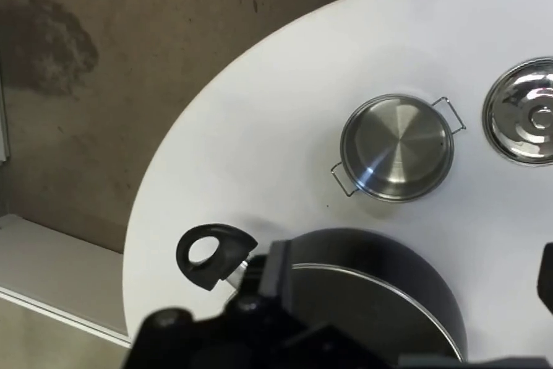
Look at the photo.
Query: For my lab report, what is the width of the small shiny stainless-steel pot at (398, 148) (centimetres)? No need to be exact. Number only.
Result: 11
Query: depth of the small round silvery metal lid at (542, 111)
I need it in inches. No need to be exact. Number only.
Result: 16
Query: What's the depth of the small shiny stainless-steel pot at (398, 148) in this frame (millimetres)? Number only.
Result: 438
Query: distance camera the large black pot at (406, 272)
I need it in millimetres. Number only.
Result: 413
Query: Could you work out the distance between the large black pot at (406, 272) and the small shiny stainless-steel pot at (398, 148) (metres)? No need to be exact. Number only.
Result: 0.12
